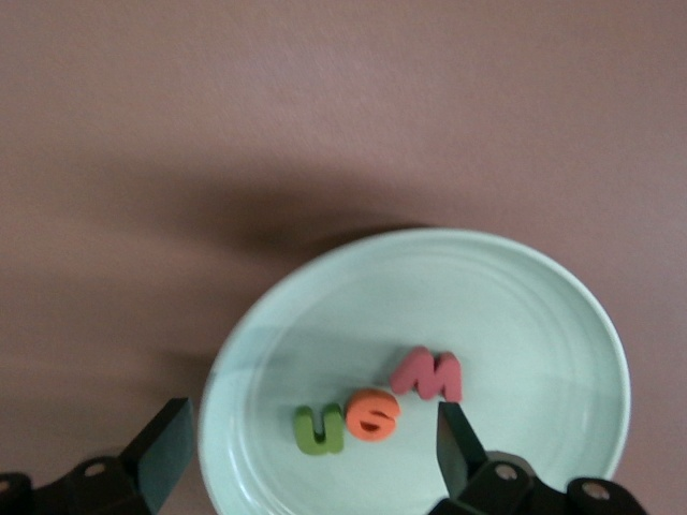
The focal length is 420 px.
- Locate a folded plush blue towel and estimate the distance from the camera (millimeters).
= Not found
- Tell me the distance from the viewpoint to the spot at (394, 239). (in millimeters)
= 164
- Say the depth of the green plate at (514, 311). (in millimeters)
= 199
